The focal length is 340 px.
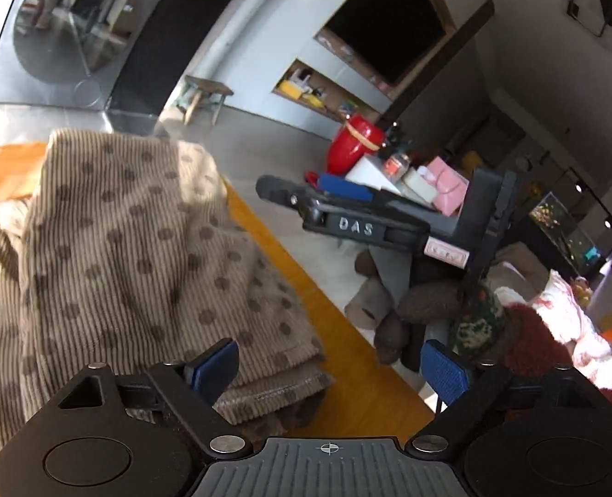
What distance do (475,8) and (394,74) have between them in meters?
1.181

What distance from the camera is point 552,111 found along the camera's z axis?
373.4 centimetres

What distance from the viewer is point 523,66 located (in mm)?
3377

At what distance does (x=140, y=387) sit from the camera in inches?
3.25

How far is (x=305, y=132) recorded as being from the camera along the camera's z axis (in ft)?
9.797

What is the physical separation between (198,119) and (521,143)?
511.4 centimetres

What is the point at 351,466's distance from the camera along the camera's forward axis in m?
0.053

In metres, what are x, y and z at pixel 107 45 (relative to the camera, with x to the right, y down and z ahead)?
(-0.787, -0.797, 1.007)

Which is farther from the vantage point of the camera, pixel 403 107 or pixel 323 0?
pixel 403 107

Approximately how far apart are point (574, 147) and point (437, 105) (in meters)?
2.699

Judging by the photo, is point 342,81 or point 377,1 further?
point 342,81

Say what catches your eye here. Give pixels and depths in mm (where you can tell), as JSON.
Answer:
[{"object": "wooden table", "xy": [368, 371], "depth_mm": 328}, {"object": "red vase", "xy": [354, 143]}]

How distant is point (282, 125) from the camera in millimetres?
2719

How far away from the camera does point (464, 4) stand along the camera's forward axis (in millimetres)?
2381

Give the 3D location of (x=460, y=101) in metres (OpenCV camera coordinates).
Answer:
(1.858, -1.827, 3.656)

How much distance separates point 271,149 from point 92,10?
1.459m

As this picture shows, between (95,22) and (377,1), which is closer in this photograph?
(95,22)

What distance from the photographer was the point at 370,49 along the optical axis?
2429mm
